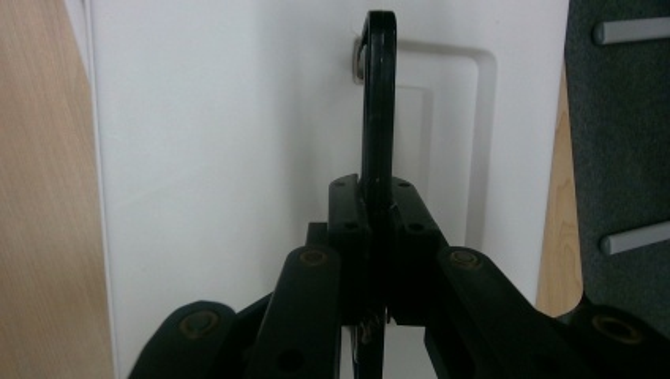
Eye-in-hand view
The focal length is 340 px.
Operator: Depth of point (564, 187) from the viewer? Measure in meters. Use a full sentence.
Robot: In camera coordinates, point (564, 187) has a depth of 0.405 meters.
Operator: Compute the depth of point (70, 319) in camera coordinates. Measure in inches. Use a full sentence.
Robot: The camera is separated from point (70, 319) by 11.1 inches.
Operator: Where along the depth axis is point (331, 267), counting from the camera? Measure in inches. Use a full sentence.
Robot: Point (331, 267) has a depth from the camera of 2.9 inches.
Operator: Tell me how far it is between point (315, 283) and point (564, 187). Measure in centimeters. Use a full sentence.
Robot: The vector from point (315, 283) to point (564, 187) has a length of 43.8 centimeters.
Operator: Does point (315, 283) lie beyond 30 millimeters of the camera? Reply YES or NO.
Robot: YES
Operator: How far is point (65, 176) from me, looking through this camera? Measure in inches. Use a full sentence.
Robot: Point (65, 176) sits 10.7 inches from the camera.
